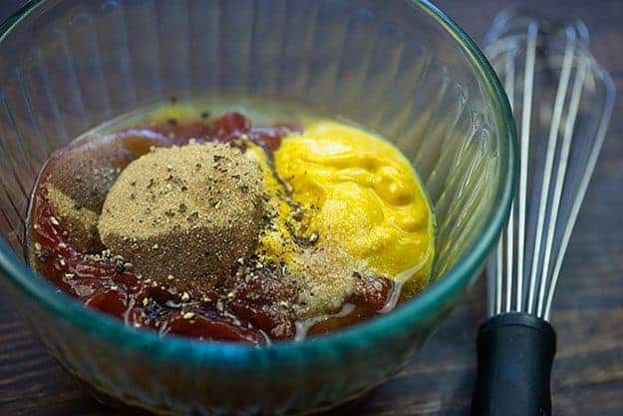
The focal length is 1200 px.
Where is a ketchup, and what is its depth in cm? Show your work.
Position in the image: (160, 300)
Edges: (32, 210), (376, 312)
Size in the image = sqrt((376 - 32)**2 + (312 - 210)**2) = 359 px
Actual size ~ 12.2 cm
Depth = focal length * actual size / size in the image = 1200 * 12.2 / 359 = 40.8 cm
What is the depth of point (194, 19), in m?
0.50
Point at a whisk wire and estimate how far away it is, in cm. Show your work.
Position in the image: (544, 152)
Edges: (529, 313), (556, 23)
Size in the image = sqrt((556 - 529)**2 + (313 - 23)**2) = 291 px
Actual size ~ 12.5 cm
Depth = focal length * actual size / size in the image = 1200 * 12.5 / 291 = 51.5 cm
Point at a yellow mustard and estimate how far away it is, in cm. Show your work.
Position in the image: (354, 201)
Edges: (282, 141), (430, 260)
Size in the image = sqrt((430 - 282)**2 + (260 - 141)**2) = 190 px
Actual size ~ 6.9 cm
Depth = focal length * actual size / size in the image = 1200 * 6.9 / 190 = 43.6 cm
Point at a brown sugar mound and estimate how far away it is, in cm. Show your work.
Position in the image: (185, 213)
Edges: (102, 239), (261, 192)
Size in the image = sqrt((261 - 102)**2 + (239 - 192)**2) = 166 px
Actual size ~ 5.8 cm
Depth = focal length * actual size / size in the image = 1200 * 5.8 / 166 = 41.9 cm
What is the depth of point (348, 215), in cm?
42.5
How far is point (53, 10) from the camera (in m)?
0.45
